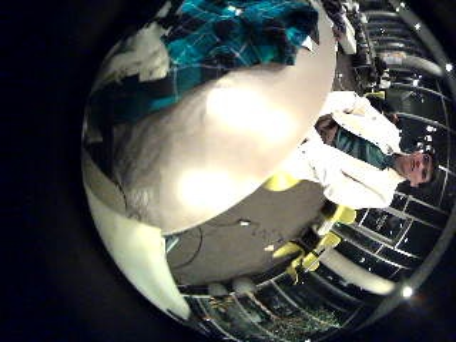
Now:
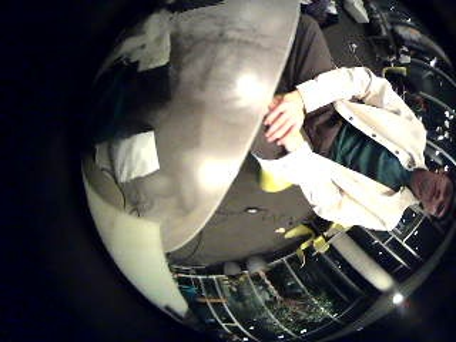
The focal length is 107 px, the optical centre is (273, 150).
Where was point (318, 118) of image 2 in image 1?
[321, 123]
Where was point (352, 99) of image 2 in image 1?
[343, 112]
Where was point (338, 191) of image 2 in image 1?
[342, 173]
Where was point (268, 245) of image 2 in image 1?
[256, 265]
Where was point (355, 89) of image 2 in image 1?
[345, 105]
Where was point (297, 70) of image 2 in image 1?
hidden
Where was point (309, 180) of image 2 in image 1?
[324, 160]
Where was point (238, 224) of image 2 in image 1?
[228, 238]
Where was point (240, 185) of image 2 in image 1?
hidden
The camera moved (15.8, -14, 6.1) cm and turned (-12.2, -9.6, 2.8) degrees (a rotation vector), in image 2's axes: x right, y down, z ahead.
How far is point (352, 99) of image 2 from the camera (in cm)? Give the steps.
In image 1: (343, 112)
Lens distortion: too large to triangulate
Depth by eye ~ 30.5 cm
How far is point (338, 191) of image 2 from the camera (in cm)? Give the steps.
In image 1: (342, 173)
Lens distortion: too large to triangulate
Depth by eye ~ 31.3 cm
